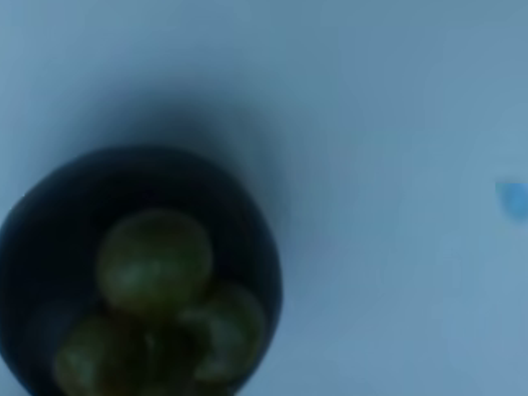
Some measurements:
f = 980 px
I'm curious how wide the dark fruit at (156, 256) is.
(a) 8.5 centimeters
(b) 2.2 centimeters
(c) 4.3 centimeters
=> (b)
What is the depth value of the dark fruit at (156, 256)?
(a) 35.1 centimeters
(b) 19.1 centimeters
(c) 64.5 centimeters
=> (b)
